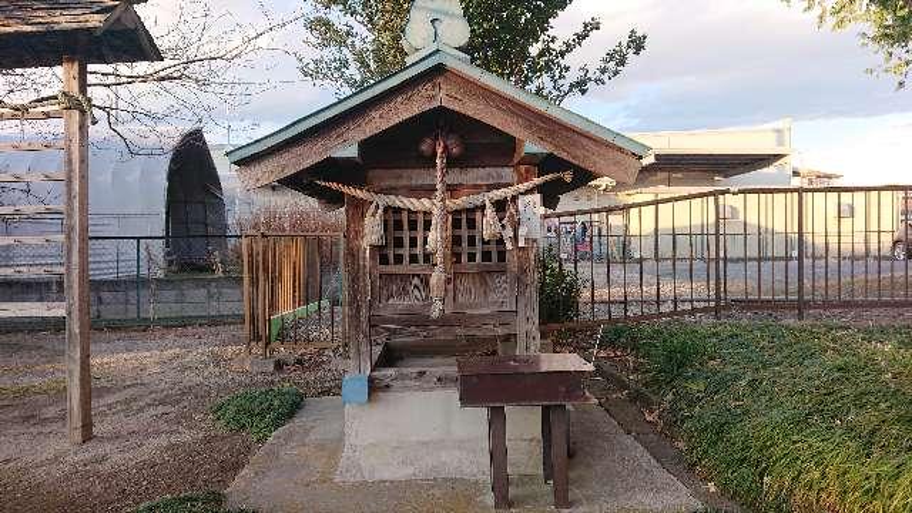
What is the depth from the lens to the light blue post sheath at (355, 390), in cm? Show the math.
Edge pixels: (355, 373), (355, 404)
Physical size parallel to the image plane ≈ 22.4 cm
Apparent size = 404 - 373 = 31 px
Focal length ≈ 720 px
Distance from the camera = focal length · physical size / apparent size = 720 · 22.4 / 31 = 520.3 cm
